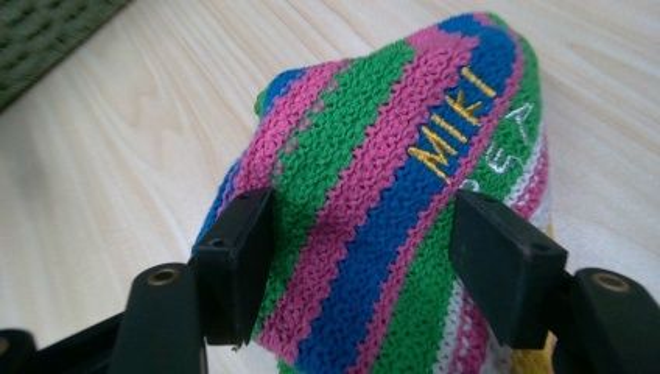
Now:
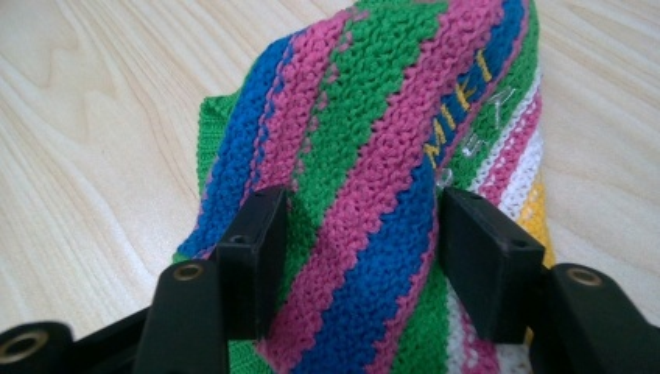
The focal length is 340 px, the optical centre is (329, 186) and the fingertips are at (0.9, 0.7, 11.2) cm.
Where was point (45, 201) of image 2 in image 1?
[134, 217]
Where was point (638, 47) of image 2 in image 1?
[635, 86]
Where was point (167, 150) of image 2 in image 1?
[217, 177]
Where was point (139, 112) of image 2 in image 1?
[198, 147]
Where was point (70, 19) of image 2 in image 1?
[152, 71]
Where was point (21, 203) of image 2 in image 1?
[118, 217]
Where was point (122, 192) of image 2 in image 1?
[185, 211]
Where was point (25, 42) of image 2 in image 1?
[121, 90]
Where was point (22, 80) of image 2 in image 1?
[119, 120]
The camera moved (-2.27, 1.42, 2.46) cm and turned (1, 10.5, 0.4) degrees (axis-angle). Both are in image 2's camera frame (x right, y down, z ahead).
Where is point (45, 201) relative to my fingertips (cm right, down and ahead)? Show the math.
Match in image 1: (134, 217)
Lens distortion: small
Corrected for the turn = (134, 217) rotated by (-1, -10.5, -0.4) degrees = (40, 230)
Shift in y = 230 − 201 = 29 px
Pixels from centre = 230 − 186 = 44 px
Depth = (focal length × move down − pixels from centre × move ahead) ÷ shift = (340 × 1.42 − 44 × 2.46) ÷ 29 = (482.8 − 108.24) ÷ 29 = 374.56 ÷ 29 = 12.9 cm
Right of the camera = (x − centre x) × depth ÷ focal length = (45 − 329) × 12.9 ÷ 340 = -10.8 cm
Down from the camera = (y − centre y) × depth ÷ focal length = (201 − 186) × 12.9 ÷ 340 = 0.6 cm
From the fingertips = (right, down, depth) − fingertips = (-10.8, 0.6, 12.9) − (0.9, 0.7, 11.2) = (-11.7, -0.1, 1.7) cm
Between the fingers? no
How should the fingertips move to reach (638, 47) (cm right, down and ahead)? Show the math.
Match in image 1: (635, 86)
Lens distortion: small
Corrected for the turn = (635, 86) rotated by (-1, -10.5, -0.4) degrees = (536, 103)
Shift in x = 536 − 638 = -102 px
Pixels from centre = 536 − 329 = 207 px
Depth = (focal length × move right − pixels from centre × move ahead) ÷ shift = (340 × (-2.27) − 207 × 2.46) ÷ (-102) = (-771.8 − 509.22) ÷ (-102) = -1281.02 ÷ (-102) = 12.6 cm
Right of the camera ≈ 11.6 cm
Down from the camera ≈ -5.2 cm
From the fingertips = (right, down, depth) − fingertips = (11.6, -5.2, 12.6) − (0.9, 0.7, 11.2) = (10.7, -5.9, 1.4) cm
Between the fingers? no
